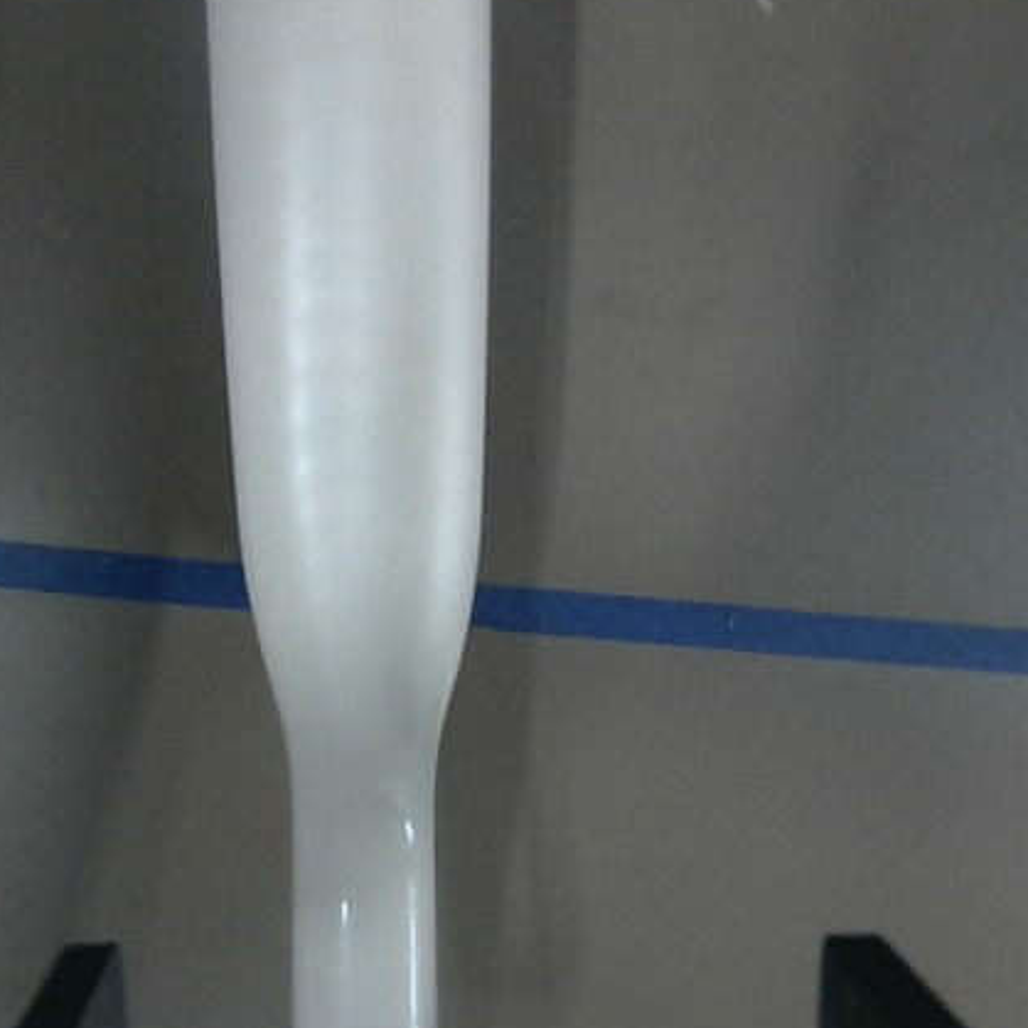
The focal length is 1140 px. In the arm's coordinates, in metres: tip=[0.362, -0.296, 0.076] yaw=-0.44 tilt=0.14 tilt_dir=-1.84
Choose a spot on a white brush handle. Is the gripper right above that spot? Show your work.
White brush handle: pixel (347, 67)
Going straight down, the gripper lands at: (456, 890)
Error right in the picture: about -0.015 m
Error up in the picture: about 0.122 m
Picture right, in the arm's axes = (cos(yaw), sin(yaw)) = (cos(-0.44), sin(-0.44)) = (0.905, -0.426)
Picture up, in the arm's axes = (-sin(yaw), cos(yaw)) = (0.426, 0.905)
Move = error right * picture right + error up * picture up = -0.015 * (0.905, -0.426) + 0.122 * (0.426, 0.905) = (0.038, 0.117) m
New position = tip + move = (0.362, -0.296) + (0.038, 0.117) = (0.400, -0.179) m
Length of the move = sqrt(0.038^2 + 0.117^2) = 0.123 m
Lined up (within 0.02 m)? 0.123 >= 0.02, so no
